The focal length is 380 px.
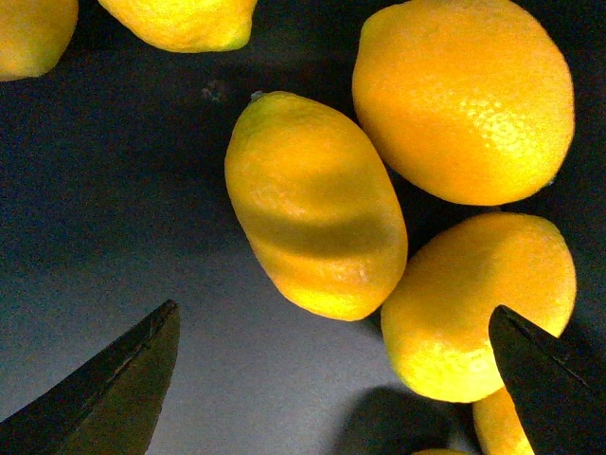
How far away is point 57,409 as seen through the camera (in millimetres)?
63

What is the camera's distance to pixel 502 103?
0.360 feet

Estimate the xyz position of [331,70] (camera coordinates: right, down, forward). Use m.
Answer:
(0.012, -0.069, 0.161)

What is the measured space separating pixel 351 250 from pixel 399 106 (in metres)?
0.048

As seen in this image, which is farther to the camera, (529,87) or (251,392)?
(251,392)

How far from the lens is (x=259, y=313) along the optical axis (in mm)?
164

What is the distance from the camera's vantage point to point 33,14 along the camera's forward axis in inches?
4.40

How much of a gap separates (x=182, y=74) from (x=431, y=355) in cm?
14.4

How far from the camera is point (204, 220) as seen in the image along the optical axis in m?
0.158

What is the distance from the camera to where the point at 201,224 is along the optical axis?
0.158 m

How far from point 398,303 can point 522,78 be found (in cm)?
8.3

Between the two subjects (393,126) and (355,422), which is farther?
(355,422)

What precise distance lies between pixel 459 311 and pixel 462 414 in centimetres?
8.3

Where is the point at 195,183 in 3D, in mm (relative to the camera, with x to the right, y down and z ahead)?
(-45, -20, 157)

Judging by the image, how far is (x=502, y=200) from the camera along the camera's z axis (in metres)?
0.129

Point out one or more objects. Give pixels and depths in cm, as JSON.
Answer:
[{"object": "lemon", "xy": [317, 203], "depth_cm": 11.3}, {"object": "dark tray floor", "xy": [115, 238], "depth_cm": 15.4}]

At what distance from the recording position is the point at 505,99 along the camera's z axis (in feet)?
0.360
